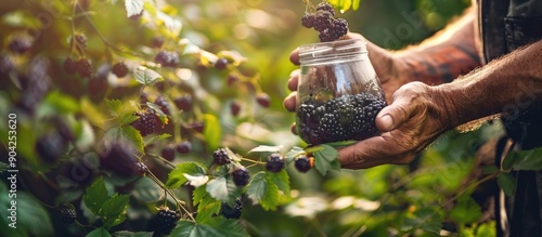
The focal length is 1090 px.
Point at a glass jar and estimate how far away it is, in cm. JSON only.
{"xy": [337, 92], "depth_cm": 134.5}
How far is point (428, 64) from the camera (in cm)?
176.0
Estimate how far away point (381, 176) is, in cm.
191.7
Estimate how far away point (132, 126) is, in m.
1.296
